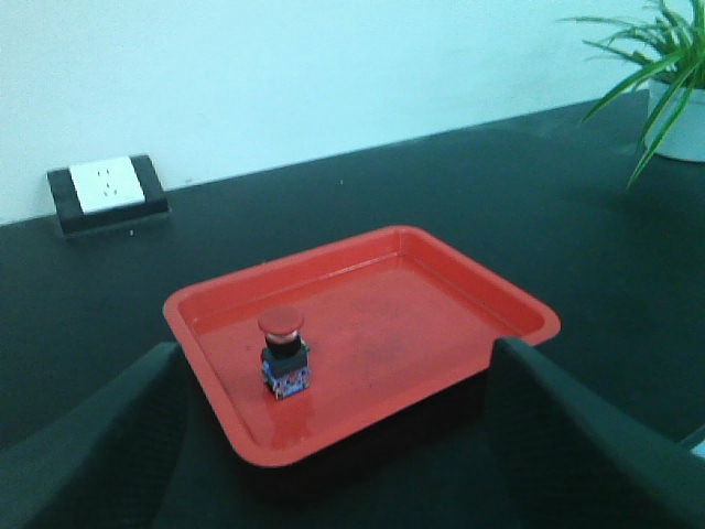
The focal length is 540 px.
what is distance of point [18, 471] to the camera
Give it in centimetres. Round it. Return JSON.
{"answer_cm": 7}
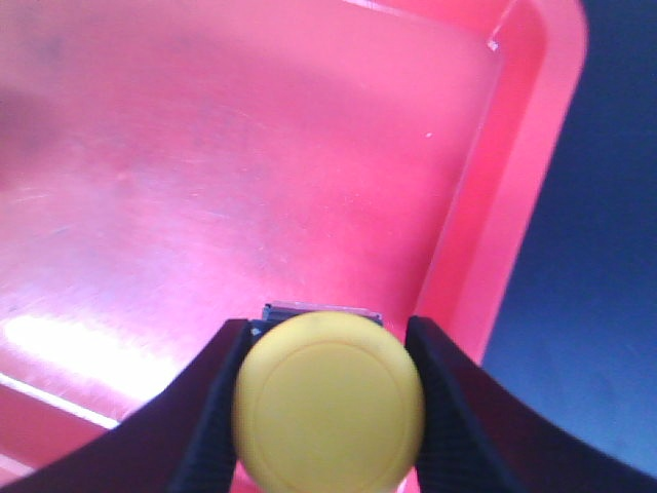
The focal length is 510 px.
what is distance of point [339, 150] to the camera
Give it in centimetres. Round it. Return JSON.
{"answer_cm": 23}
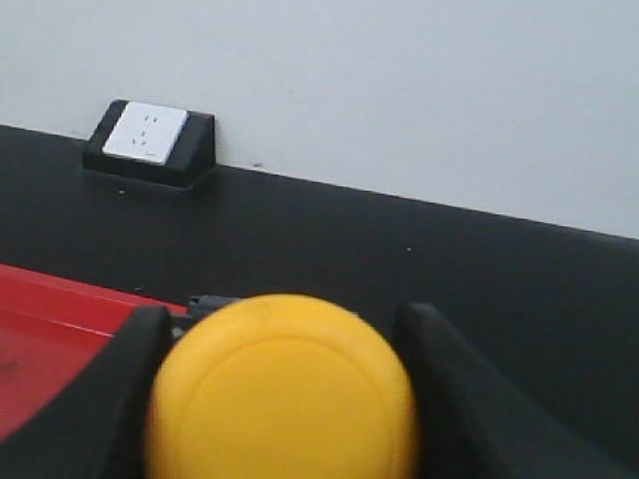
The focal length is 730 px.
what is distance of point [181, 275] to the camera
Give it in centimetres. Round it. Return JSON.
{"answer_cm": 71}
